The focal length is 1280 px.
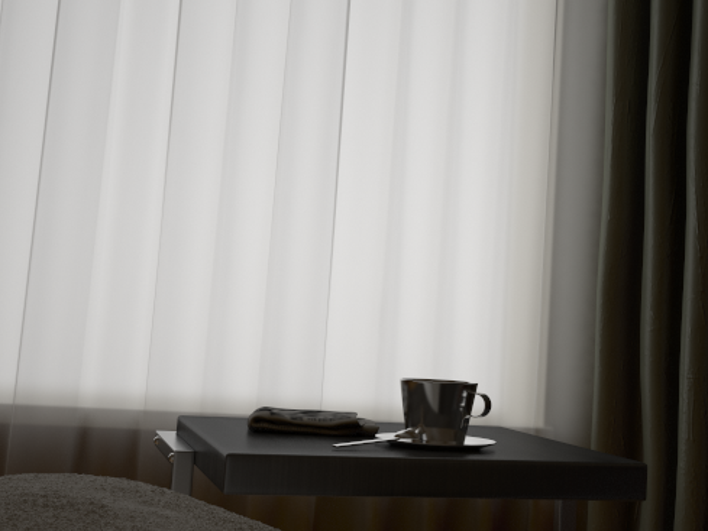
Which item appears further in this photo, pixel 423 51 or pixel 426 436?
pixel 423 51

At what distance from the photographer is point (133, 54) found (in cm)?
253

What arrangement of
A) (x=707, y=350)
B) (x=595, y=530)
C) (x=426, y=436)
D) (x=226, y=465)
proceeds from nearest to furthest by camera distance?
(x=226, y=465) → (x=426, y=436) → (x=707, y=350) → (x=595, y=530)

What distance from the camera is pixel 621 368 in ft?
8.08

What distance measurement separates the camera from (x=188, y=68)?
2514 millimetres

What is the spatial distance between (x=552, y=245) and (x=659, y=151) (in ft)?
0.98

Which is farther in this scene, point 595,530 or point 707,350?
point 595,530

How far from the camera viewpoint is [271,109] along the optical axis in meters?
2.56

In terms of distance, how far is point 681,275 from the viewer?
2414mm

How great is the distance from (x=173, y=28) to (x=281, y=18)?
0.21 m

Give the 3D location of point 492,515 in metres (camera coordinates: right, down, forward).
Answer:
(0.27, 0.48, 2.51)

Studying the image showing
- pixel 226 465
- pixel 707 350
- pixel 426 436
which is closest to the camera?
pixel 226 465

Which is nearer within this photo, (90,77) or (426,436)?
(426,436)

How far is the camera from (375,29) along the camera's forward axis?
101 inches

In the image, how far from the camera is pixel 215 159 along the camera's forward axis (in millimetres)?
2538

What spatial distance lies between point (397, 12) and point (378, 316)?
616 mm

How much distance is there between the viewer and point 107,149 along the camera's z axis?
2533 millimetres

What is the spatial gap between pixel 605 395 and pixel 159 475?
86 centimetres

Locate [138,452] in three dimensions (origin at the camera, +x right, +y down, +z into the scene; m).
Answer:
(-0.41, 0.35, 2.51)

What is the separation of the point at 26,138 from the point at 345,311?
700 millimetres

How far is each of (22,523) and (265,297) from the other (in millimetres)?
1592

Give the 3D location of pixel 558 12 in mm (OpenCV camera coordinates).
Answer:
(418, -519, 2571)

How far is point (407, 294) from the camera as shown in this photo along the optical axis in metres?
2.56
